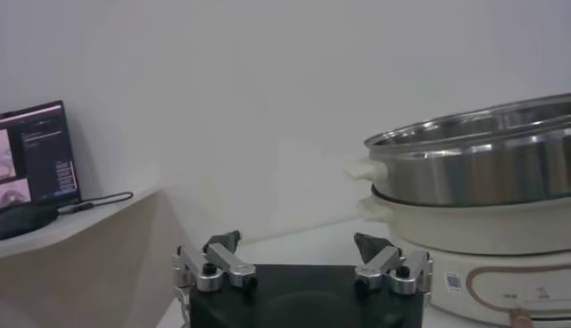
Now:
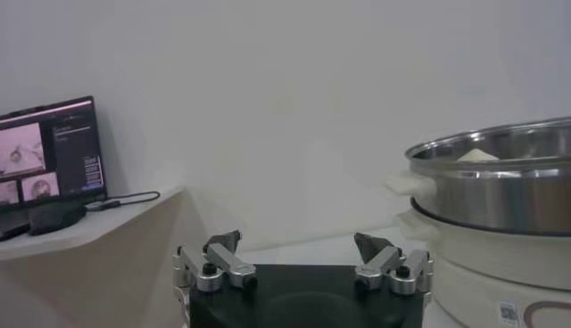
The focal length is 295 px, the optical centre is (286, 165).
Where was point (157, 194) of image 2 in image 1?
[130, 194]
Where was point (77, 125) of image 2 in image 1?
[47, 130]
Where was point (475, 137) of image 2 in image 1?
[429, 126]
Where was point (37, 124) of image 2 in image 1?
[5, 130]
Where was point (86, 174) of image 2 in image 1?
[58, 179]
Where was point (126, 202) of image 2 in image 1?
[99, 203]
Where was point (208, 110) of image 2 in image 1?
[181, 110]
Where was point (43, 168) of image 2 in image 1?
[13, 174]
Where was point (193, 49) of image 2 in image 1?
[163, 51]
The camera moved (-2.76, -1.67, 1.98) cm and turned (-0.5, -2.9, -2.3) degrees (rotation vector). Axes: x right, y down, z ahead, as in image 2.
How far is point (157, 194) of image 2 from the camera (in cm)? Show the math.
Same point in image 1: (130, 194)
Lens distortion: small
Without the rotation = (130, 194) rotated by (0.5, 2.9, 2.3) degrees = (148, 185)
Shift in x = 148 - 157 = -9 px, too small to triangulate
Depth by eye: about 60.9 cm
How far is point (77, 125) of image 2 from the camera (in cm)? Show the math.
Same point in image 1: (47, 130)
Lens distortion: small
Without the rotation = (47, 130) rotated by (0.5, 2.9, 2.3) degrees = (72, 120)
Shift in x = 72 - 77 = -5 px, too small to triangulate
Depth by eye: about 72.8 cm
